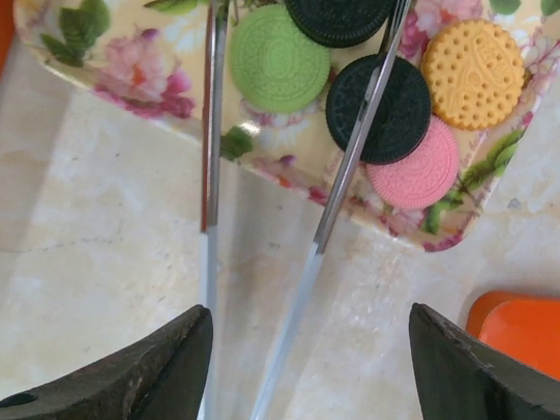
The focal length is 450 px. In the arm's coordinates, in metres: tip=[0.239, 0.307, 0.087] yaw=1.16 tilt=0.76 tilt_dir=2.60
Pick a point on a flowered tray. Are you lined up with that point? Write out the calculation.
Flowered tray: at (123, 46)
Spot straight below the gripper: (295, 276)
Gap right in the picture: about -0.074 m
Gap up in the picture: about 0.103 m
Picture right, in the arm's axes = (cos(yaw), sin(yaw)) = (cos(1.16), sin(1.16)) = (0.399, 0.917)
Picture up, in the arm's axes = (-sin(yaw), cos(yaw)) = (-0.917, 0.399)
Move = gap right * picture right + gap up * picture up = -0.074 * (0.399, 0.917) + 0.103 * (-0.917, 0.399) = (-0.124, -0.027) m
Target = tip + move = (0.239, 0.307) + (-0.124, -0.027) = (0.115, 0.280) m
Length of the move = sqrt((-0.124)^2 + (-0.027)^2) = 0.127 m
Lined up (within 0.02 m)? 0.127 >= 0.02, so no
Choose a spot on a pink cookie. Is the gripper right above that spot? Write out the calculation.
Pink cookie: at (412, 182)
Spot straight below the gripper: (295, 276)
Gap right in the picture: about 0.054 m
Gap up in the picture: about 0.045 m
Picture right, in the arm's axes = (cos(yaw), sin(yaw)) = (cos(1.16), sin(1.16)) = (0.399, 0.917)
Picture up, in the arm's axes = (-sin(yaw), cos(yaw)) = (-0.917, 0.399)
Move = gap right * picture right + gap up * picture up = 0.054 * (0.399, 0.917) + 0.045 * (-0.917, 0.399) = (-0.020, 0.067) m
Target = tip + move = (0.239, 0.307) + (-0.020, 0.067) = (0.219, 0.374) m
Length of the move = sqrt((-0.020)^2 + 0.067^2) = 0.070 m
Lined up (within 0.02 m)? 0.070 >= 0.02, so no
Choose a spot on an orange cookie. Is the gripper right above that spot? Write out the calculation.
Orange cookie: at (473, 66)
Spot straight below the gripper: (295, 276)
Gap right in the picture: about 0.078 m
Gap up in the picture: about 0.096 m
Picture right, in the arm's axes = (cos(yaw), sin(yaw)) = (cos(1.16), sin(1.16)) = (0.399, 0.917)
Picture up, in the arm's axes = (-sin(yaw), cos(yaw)) = (-0.917, 0.399)
Move = gap right * picture right + gap up * picture up = 0.078 * (0.399, 0.917) + 0.096 * (-0.917, 0.399) = (-0.057, 0.110) m
Target = tip + move = (0.239, 0.307) + (-0.057, 0.110) = (0.182, 0.417) m
Length of the move = sqrt((-0.057)^2 + 0.110^2) = 0.124 m
Lined up (within 0.02 m)? 0.124 >= 0.02, so no
